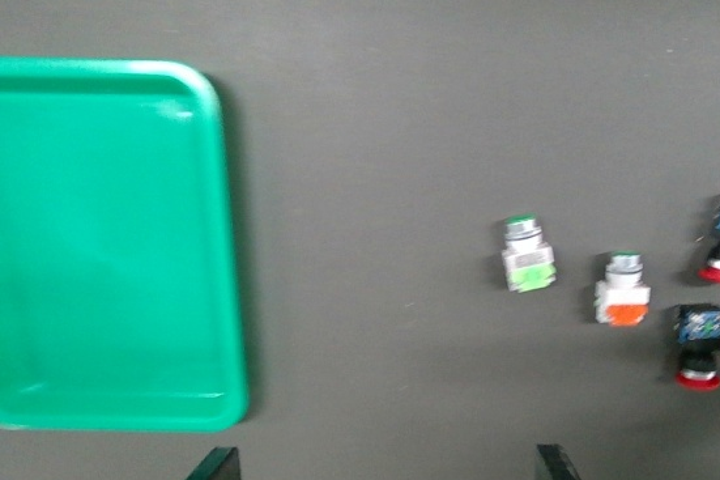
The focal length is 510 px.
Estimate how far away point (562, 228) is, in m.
0.454
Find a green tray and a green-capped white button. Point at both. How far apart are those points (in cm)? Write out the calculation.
Green tray: at (119, 243), depth ≈ 46.3 cm
Green-capped white button: at (525, 258), depth ≈ 43.4 cm
Gap in the image plane ≈ 36.8 cm
Depth gap = 46.3 - 43.4 = 2.9 cm
Distance = √(gap in the image plane² + depth gap²) = √(36.8² + 2.9²) = 36.9 cm
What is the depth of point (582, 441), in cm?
51.7
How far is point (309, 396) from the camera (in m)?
0.507
